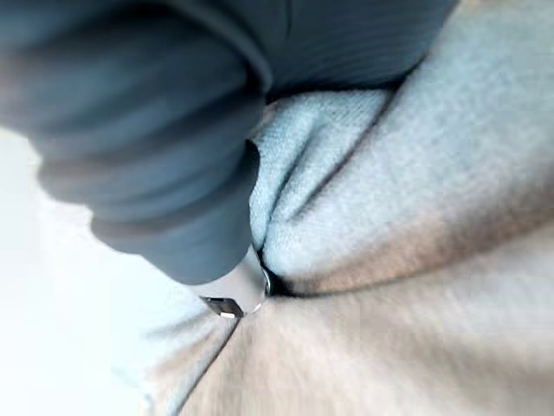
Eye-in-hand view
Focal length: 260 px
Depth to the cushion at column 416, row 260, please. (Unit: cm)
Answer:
8.9 cm or so.
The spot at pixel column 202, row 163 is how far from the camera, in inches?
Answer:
2.4 in.
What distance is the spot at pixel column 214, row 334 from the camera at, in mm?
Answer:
I'd estimate 110 mm.
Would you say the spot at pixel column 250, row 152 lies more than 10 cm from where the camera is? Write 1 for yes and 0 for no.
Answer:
0
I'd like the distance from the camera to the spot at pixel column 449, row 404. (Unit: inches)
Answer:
It's roughly 2.6 in from the lens.
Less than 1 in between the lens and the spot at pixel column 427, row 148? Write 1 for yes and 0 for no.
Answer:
0
